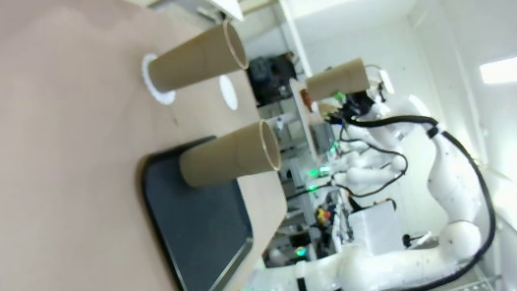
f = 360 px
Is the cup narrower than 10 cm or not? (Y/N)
Y.
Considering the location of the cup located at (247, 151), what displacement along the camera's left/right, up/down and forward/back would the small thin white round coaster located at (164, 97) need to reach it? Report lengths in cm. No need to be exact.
Right 15 cm, down 11 cm, back 7 cm.
